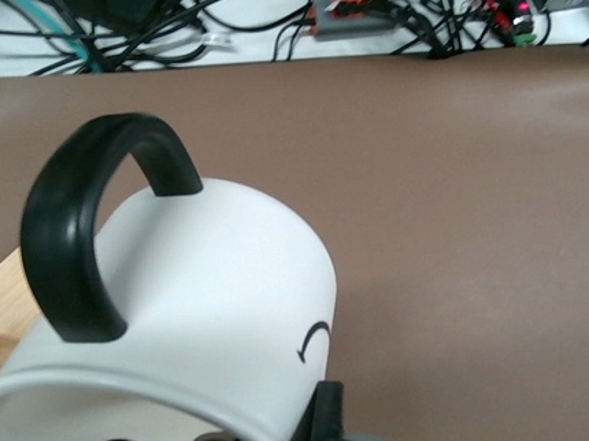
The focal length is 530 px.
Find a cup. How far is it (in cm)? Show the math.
Location: (184, 328)
Edge pixels: (35, 295), (325, 364)
Span in the image = √((325 − 35)² + (364 − 295)²) = 298 px
Physical span ≈ 7.8 cm
Depth = focal length × physical span / span in the image = 530 × 7.8 / 298 = 13.9 cm
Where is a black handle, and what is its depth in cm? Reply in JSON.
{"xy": [62, 207], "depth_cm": 10.7}
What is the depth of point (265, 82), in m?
0.54
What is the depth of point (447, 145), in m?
0.57
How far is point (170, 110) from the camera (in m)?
0.51
